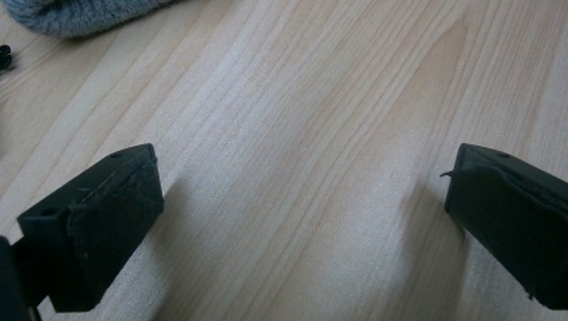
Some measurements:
Question: Give me the range from the camera to point (19, 59).
Options: 36 cm | 12 cm | 20 cm
Answer: 12 cm

Question: Measured from the camera, is point (540, 38) farther than point (469, 229)?
Options: Yes | No
Answer: Yes

Question: Check whether the distance from the camera to point (481, 225) exceeds 3.3 cm.
Options: No | Yes
Answer: Yes

Question: For this image, determine the depth of point (149, 289).
Options: 8 cm | 19 cm
Answer: 8 cm

Question: For this image, determine the depth of point (245, 230).
Options: 3 cm | 4 cm | 6 cm | 9 cm
Answer: 9 cm

Question: Guess how far point (127, 20) is from the lens.
Options: 13 cm | 19 cm | 29 cm | 43 cm
Answer: 13 cm

Question: From point (481, 225), how far is point (245, 230)?
Options: 4 cm | 6 cm
Answer: 6 cm

